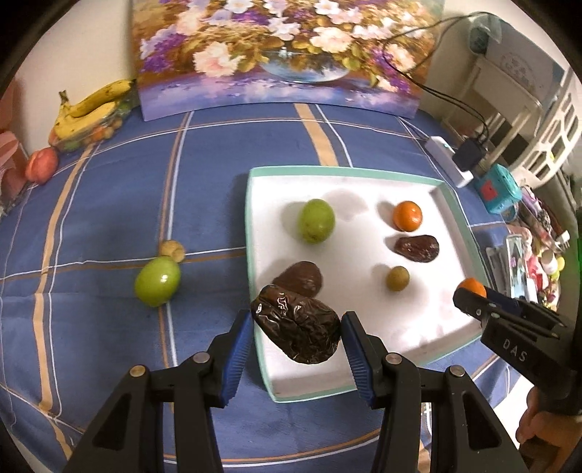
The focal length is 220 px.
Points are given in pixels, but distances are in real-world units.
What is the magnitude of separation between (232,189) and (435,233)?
0.28m

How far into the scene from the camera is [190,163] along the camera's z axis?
0.26m

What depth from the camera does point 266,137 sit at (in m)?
0.29

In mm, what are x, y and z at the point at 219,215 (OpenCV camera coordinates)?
(-82, -45, 235)

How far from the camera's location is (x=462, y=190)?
1.086 ft

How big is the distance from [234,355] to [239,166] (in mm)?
244

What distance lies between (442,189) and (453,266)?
12.4 cm

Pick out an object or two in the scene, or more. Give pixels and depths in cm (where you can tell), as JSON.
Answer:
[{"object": "smoother dark fruit", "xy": [299, 278], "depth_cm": 18.8}, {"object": "wrinkly brown fruit", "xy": [296, 337], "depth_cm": 11.0}, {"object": "painting", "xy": [284, 51]}]

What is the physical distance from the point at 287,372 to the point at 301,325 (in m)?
0.10

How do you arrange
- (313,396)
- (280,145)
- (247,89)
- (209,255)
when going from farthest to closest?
(247,89)
(280,145)
(209,255)
(313,396)

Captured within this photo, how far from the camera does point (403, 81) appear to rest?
0.33 metres

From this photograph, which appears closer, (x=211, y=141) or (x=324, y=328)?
(x=324, y=328)

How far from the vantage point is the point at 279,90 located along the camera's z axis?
0.33m

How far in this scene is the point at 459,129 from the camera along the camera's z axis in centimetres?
43.8

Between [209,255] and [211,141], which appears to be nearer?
[209,255]

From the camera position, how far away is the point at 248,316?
11.1 cm

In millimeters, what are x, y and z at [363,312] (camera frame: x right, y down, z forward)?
(70, 57, 211)

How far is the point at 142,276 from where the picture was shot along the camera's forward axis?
0.537 ft
